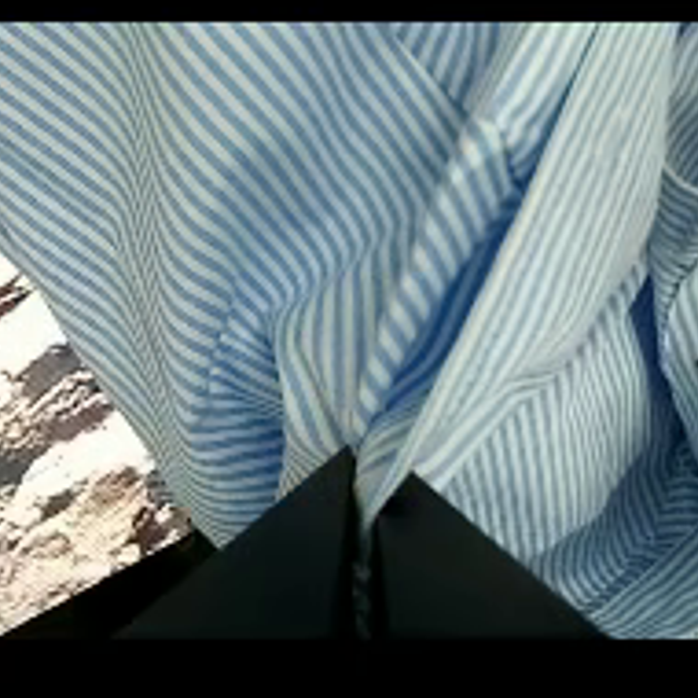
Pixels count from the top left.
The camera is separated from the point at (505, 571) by 119 mm.
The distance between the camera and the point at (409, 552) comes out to 127 mm.
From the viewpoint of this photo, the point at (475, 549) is 124 mm away.
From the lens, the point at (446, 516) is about 134 mm away.
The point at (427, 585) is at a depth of 118 mm.
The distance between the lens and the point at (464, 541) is 126 mm.
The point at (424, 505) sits 138 mm from the camera.
